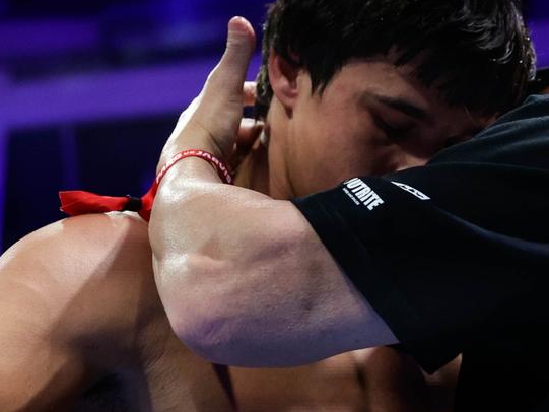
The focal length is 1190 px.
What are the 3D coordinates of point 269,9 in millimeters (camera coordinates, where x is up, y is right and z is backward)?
(292, -7, -1795)

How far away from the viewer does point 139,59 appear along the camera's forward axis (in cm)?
718

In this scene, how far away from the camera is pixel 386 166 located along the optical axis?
154 cm

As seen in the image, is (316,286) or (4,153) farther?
(4,153)

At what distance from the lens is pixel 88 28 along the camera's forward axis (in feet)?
24.0

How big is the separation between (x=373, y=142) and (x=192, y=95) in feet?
18.1

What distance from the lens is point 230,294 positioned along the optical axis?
1.20 metres

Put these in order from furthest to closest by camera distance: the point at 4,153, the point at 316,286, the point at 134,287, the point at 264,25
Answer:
the point at 4,153 → the point at 264,25 → the point at 134,287 → the point at 316,286

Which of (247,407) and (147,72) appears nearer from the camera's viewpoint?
(247,407)

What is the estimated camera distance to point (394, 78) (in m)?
1.53

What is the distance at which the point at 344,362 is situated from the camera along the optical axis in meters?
1.56

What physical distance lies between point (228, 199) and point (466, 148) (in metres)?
0.26

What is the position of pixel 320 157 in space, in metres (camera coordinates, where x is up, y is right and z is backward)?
(0.06, 0.06, -1.56)

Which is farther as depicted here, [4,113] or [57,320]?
[4,113]

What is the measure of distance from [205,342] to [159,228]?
17cm

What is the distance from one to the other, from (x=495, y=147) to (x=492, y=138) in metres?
0.02

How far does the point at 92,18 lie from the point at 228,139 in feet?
19.6

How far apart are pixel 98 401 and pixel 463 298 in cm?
49

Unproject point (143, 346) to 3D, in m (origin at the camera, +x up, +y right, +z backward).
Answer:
(-0.17, -0.15, -1.42)

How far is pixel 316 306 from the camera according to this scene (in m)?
1.20

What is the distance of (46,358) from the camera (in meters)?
1.34

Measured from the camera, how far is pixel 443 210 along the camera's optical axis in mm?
1185

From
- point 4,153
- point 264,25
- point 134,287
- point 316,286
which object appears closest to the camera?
point 316,286
